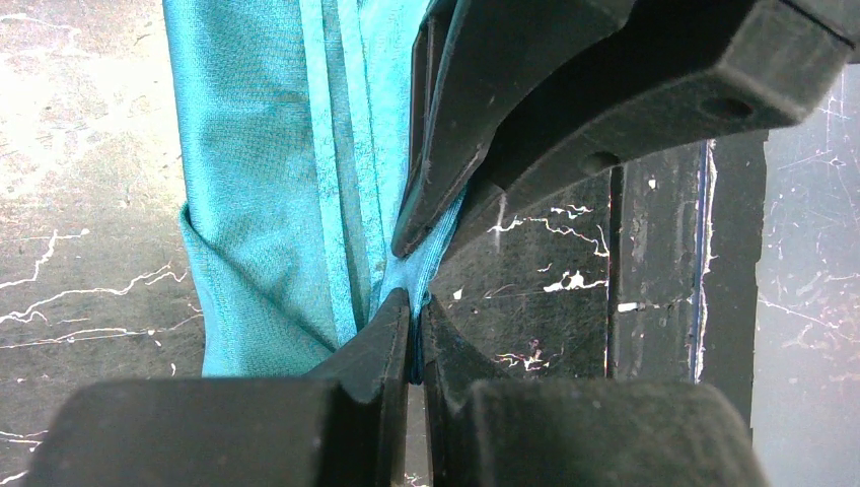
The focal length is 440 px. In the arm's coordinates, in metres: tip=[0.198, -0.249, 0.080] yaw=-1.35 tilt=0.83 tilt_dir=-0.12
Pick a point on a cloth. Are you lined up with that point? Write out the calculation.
Cloth: at (291, 66)
Going straight down, the gripper lands at: (375, 274)
Error right in the picture ~ -0.034 m
Error up in the picture ~ 0.090 m
Picture right, in the arm's axes = (cos(yaw), sin(yaw)) = (cos(-1.35), sin(-1.35)) = (0.219, -0.976)
Picture up, in the arm's axes = (-sin(yaw), cos(yaw)) = (0.976, 0.219)
Move = error right * picture right + error up * picture up = -0.034 * (0.219, -0.976) + 0.090 * (0.976, 0.219) = (0.080, 0.053) m
Goal = tip + move = (0.198, -0.249) + (0.080, 0.053) = (0.278, -0.196) m
Length of the move = sqrt(0.080**2 + 0.053**2) = 0.096 m
Lined up (within 0.02 m)? 0.096 >= 0.02, so no
